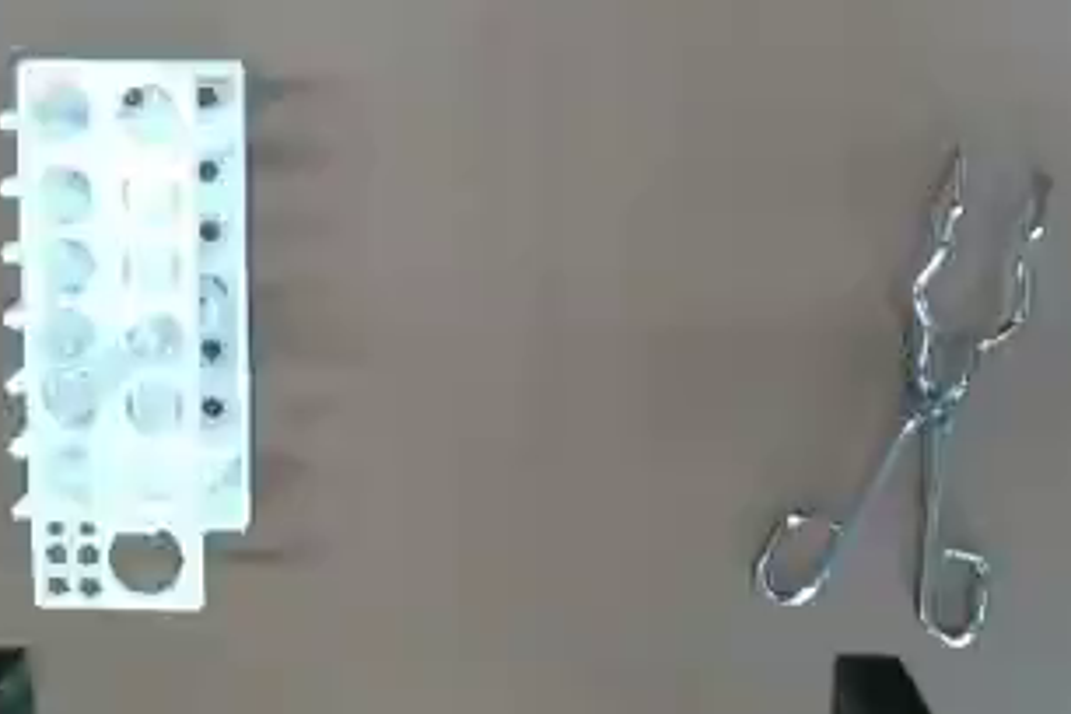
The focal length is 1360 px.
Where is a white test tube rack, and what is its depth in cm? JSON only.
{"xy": [124, 334], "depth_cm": 54.0}
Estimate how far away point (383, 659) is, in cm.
66.0
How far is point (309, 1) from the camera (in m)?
0.613
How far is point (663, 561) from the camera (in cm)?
65.0
